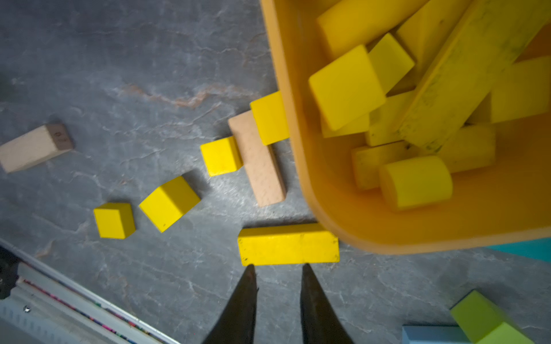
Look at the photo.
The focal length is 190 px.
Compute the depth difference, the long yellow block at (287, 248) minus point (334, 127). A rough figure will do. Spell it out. seven centimetres
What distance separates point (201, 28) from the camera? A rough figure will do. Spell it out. sixteen centimetres
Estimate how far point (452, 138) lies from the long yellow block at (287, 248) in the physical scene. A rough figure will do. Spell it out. fifteen centimetres
